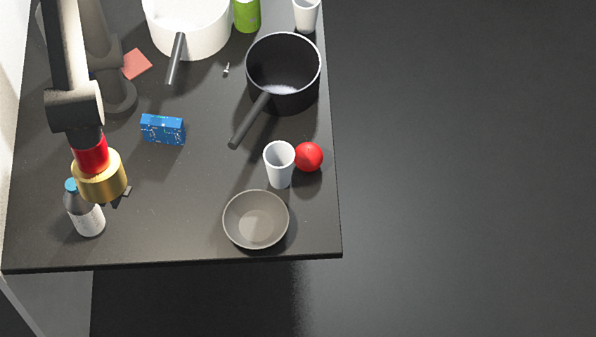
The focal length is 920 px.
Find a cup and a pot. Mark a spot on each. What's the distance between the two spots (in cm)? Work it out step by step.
Cup: at (279, 159), depth: about 197.2 cm
Pot: at (280, 74), depth: about 213.5 cm
Difference in the image plane: about 19.7 cm
Depth difference = 213.5 - 197.2 = 16.3 cm
Distance = sqrt(difference in the image plane^2 + depth difference^2) = sqrt(19.7^2 + 16.3^2) = 25.6 cm
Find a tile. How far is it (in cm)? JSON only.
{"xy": [135, 64], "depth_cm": 215.1}
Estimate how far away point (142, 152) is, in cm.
204.0
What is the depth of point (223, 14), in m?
2.09
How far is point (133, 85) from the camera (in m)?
2.09
